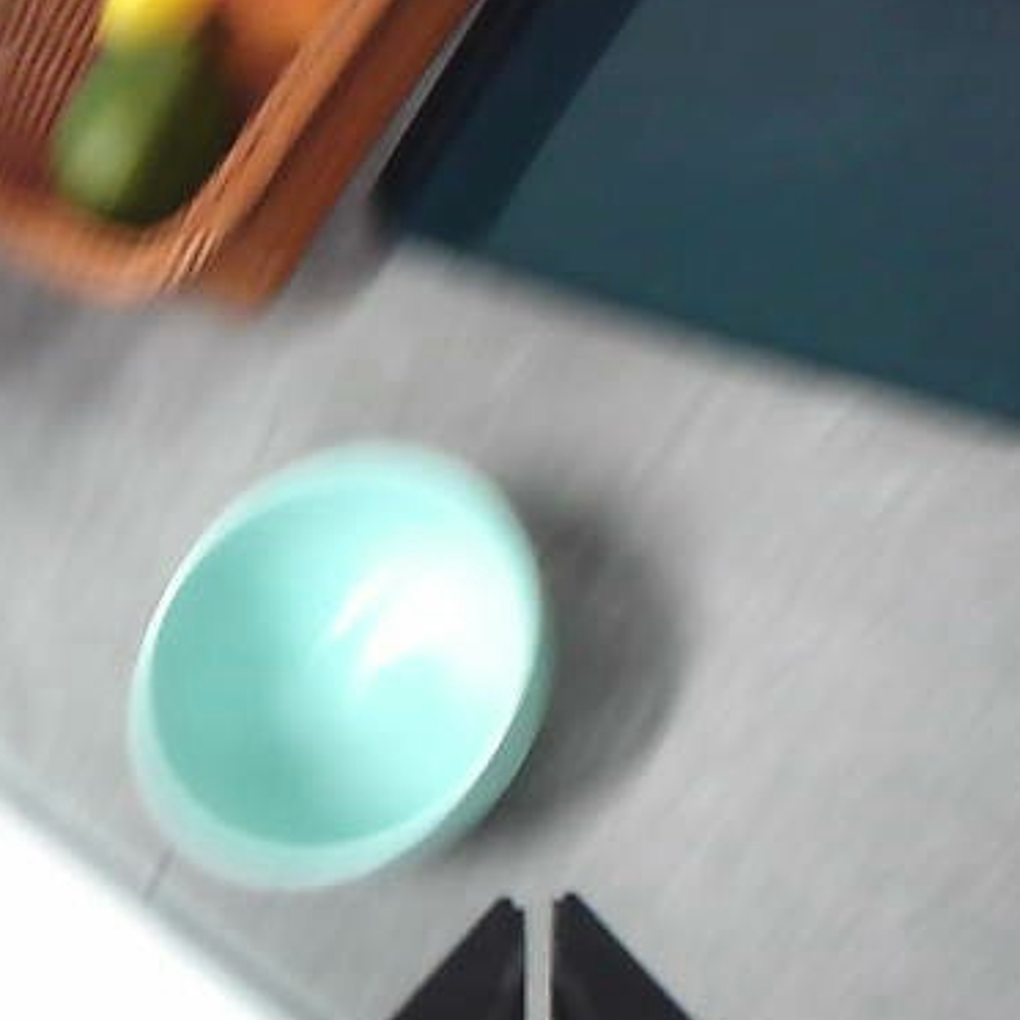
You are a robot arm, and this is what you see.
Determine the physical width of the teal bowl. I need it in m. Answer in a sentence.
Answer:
The teal bowl is roughly 0.121 metres across.
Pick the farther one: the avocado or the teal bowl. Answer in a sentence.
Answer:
Between the avocado and the teal bowl, the object deeper in the scene is the avocado.
